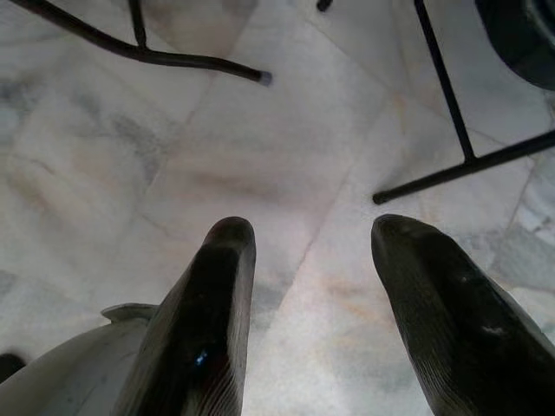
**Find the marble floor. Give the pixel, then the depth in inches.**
(x=130, y=156), 26.8 inches

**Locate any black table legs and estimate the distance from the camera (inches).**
(x=451, y=103), 20.7 inches

